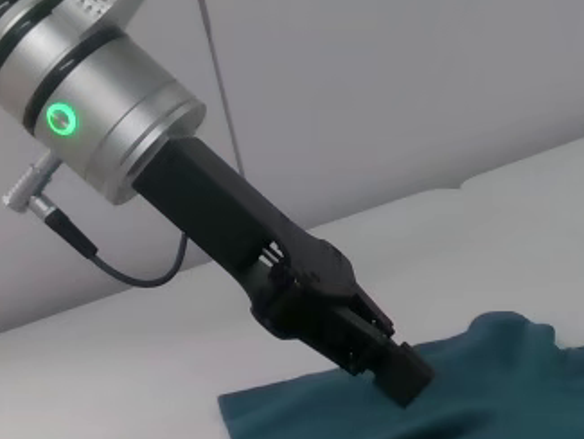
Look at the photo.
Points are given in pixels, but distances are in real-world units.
The spot at pixel x=74, y=385 and the spot at pixel x=487, y=13 sit about 466 mm from each other.
The camera sees the spot at pixel x=529, y=409 at a depth of 554 mm.
The distance between the lens and the spot at pixel x=115, y=299 is 857 mm.
From the lens, the spot at pixel x=487, y=13 is about 926 mm away.
The depth gap between the spot at pixel x=274, y=355 and the farther spot at pixel x=76, y=267 is 171 mm.
The depth of the spot at pixel x=74, y=385 is 722 mm.
The camera is separated from the spot at pixel x=247, y=231 by 506 mm.
distance from the spot at pixel x=76, y=267 to the spot at pixel x=529, y=409 is roughly 428 mm
